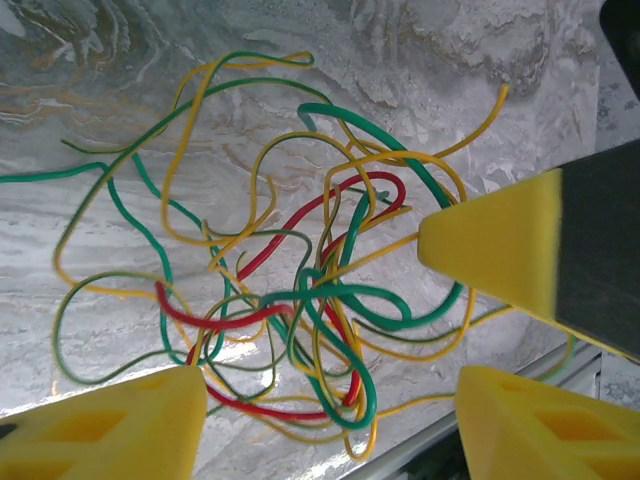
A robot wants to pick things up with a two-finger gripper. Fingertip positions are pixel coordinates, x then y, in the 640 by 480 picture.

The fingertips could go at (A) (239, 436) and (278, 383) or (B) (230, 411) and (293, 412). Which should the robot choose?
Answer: A

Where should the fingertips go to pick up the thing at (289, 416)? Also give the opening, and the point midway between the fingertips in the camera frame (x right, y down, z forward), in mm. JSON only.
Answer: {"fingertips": [[243, 446], [283, 378]], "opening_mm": 45, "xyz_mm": [-38, 105, 240]}

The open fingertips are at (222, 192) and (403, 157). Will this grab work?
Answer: No

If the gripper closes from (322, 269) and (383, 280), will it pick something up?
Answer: No

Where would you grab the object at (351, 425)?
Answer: [[269, 329], [412, 251]]

